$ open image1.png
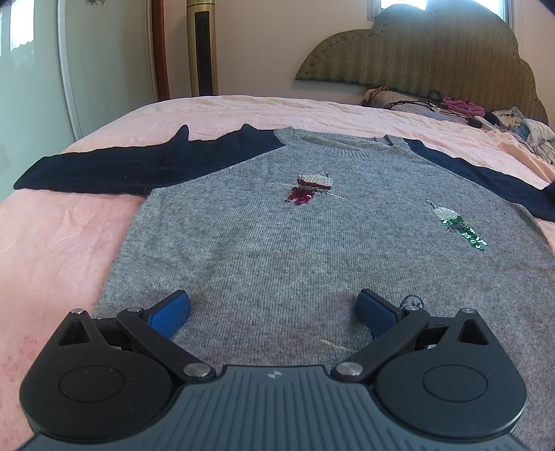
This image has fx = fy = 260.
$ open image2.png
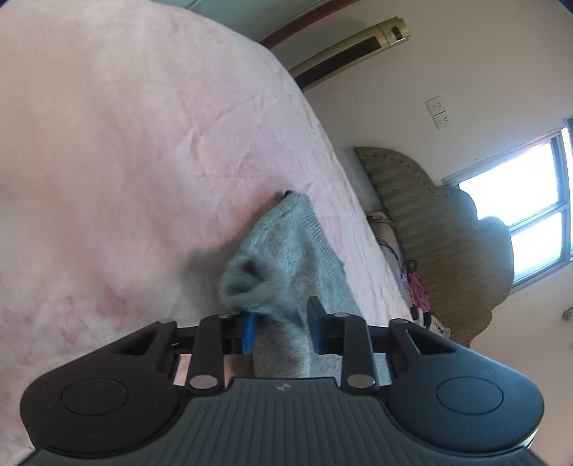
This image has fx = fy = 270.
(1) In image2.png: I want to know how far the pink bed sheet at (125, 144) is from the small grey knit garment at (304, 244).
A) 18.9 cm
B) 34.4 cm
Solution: A
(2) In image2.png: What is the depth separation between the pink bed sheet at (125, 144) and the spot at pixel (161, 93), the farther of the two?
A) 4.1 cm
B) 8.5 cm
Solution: A
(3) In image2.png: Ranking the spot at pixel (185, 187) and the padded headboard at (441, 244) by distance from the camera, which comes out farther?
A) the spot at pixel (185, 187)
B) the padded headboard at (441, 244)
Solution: B
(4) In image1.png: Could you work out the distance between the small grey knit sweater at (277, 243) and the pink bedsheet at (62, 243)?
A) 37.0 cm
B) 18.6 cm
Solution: B
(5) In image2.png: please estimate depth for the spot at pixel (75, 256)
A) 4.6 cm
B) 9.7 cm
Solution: B
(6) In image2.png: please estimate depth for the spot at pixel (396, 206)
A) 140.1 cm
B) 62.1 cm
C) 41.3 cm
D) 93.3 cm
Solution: A
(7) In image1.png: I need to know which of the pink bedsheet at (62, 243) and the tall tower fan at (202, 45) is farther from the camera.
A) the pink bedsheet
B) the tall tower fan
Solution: B
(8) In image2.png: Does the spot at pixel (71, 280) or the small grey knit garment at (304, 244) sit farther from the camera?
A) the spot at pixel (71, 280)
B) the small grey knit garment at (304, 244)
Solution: B
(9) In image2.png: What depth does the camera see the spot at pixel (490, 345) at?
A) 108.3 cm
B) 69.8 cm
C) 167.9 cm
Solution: C
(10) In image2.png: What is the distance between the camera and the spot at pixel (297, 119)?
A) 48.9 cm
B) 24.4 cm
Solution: A
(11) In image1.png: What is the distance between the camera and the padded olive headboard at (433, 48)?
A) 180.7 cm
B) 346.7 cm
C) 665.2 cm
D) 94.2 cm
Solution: D
